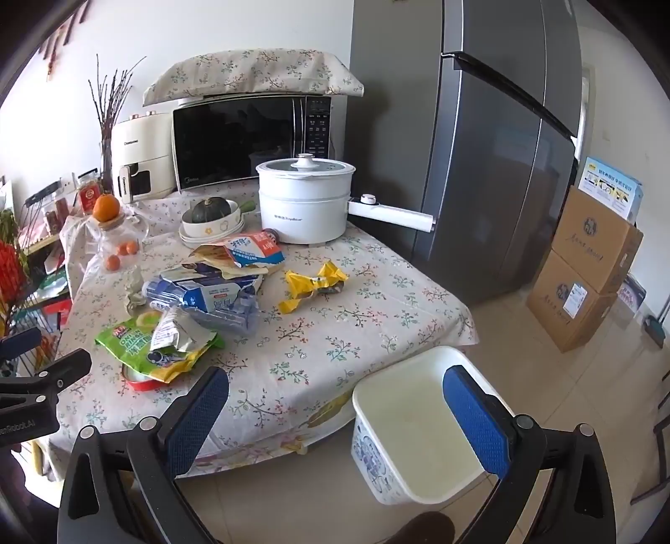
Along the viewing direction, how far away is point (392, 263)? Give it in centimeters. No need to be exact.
~56 cm
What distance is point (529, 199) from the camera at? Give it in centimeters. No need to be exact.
~68 cm
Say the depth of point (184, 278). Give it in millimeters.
~373 mm
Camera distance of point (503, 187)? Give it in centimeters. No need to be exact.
~60 cm
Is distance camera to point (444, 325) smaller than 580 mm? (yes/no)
Yes
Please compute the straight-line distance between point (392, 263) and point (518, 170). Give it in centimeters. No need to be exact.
~54 cm
